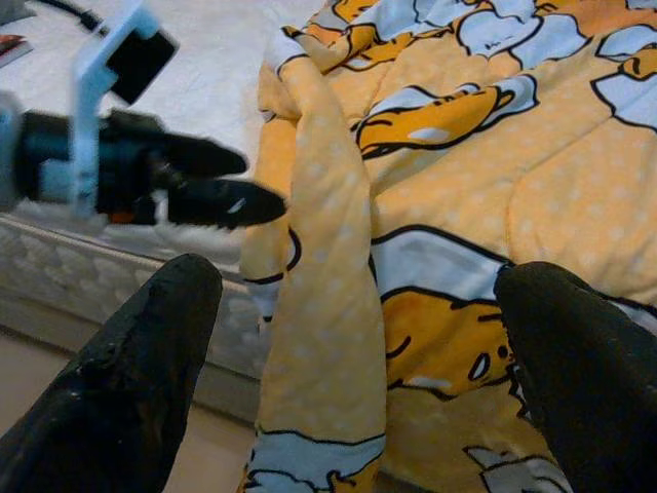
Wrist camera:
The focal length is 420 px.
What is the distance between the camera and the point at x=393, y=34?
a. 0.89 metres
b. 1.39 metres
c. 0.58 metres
c. 0.58 metres
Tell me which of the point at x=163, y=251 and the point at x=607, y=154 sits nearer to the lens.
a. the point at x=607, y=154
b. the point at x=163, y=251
a. the point at x=607, y=154
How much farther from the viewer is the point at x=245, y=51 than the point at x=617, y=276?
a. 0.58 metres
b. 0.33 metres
b. 0.33 metres
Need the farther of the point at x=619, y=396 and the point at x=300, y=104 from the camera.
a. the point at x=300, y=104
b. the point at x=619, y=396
a. the point at x=300, y=104
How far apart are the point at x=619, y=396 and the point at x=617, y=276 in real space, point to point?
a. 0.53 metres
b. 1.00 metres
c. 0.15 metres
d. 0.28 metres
d. 0.28 metres
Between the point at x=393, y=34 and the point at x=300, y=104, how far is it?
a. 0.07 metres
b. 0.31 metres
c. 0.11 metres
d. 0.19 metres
b. 0.31 metres
